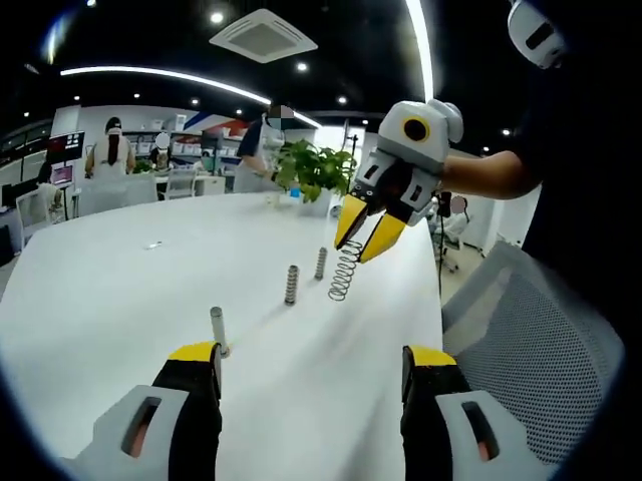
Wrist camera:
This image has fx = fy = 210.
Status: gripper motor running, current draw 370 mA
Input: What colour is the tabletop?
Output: The tabletop is white.
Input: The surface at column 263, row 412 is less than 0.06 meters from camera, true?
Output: No.
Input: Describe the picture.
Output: A person's hand-held gripper with yellow tips holds a coiled spring above a white table with upright pins, while people and a leafy plant are visible in the office behind.
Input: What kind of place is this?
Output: It looks like an open office or workspace with a large table.
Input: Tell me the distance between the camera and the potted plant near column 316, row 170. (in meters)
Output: 0.835 meters.
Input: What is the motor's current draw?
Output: The current draw is 370 mA.
